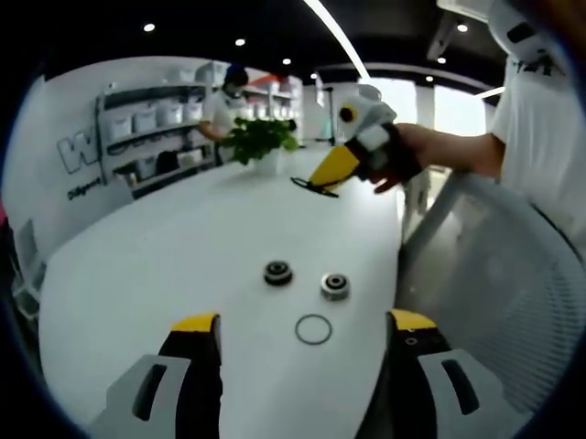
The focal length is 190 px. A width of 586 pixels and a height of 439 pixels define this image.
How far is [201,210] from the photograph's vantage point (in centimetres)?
56.3

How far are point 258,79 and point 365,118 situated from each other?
13.623 feet

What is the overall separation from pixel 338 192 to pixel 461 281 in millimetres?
509

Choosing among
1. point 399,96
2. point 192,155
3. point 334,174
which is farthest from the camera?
point 399,96

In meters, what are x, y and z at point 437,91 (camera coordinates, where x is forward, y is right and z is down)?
(3.047, 3.441, -3.352)

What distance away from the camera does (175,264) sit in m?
0.322

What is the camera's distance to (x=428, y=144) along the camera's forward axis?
0.207 meters

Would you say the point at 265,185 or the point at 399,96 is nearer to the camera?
the point at 265,185

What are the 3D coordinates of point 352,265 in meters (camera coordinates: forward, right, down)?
(0.311, 0.089, 0.067)

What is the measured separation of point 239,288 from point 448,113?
5570 mm

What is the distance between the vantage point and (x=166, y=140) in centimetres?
205.0

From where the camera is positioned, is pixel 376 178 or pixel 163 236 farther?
pixel 163 236

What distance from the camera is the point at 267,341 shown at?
19.5 cm

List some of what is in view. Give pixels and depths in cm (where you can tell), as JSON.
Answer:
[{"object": "person", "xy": [225, 100]}, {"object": "potted plant", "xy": [259, 139], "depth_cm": 79.0}]

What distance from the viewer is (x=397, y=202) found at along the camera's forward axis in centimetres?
56.0

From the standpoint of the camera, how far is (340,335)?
0.653 feet

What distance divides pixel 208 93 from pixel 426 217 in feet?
8.876

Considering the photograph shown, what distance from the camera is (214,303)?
24.6cm
